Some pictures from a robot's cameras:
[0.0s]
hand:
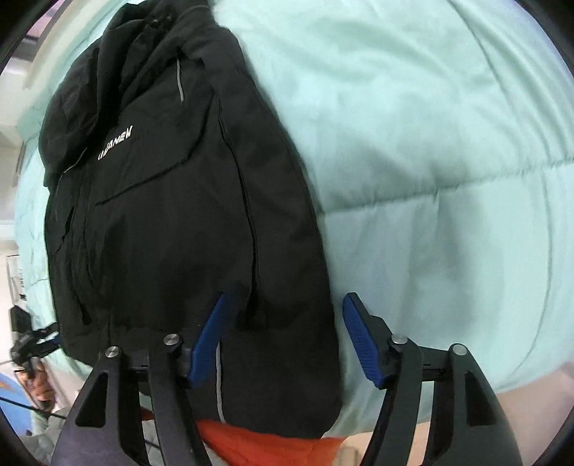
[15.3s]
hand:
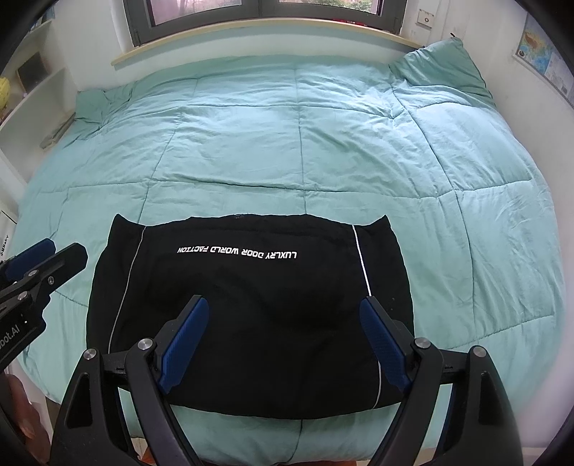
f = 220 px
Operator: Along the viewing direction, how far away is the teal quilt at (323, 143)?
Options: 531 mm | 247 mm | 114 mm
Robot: 531 mm
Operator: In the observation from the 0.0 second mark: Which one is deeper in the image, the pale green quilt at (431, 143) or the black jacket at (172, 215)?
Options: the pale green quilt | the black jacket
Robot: the black jacket
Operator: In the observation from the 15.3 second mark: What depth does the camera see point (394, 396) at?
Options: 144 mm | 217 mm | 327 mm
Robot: 217 mm
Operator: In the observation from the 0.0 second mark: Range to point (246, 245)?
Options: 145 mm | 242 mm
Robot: 145 mm
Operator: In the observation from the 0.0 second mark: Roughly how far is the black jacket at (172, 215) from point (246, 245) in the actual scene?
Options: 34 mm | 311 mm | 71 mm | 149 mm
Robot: 71 mm
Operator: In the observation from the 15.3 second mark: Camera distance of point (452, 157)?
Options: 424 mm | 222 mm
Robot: 424 mm
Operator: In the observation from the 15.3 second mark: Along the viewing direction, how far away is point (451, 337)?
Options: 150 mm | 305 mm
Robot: 305 mm
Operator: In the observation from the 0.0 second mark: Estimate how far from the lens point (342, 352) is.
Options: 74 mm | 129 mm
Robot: 129 mm
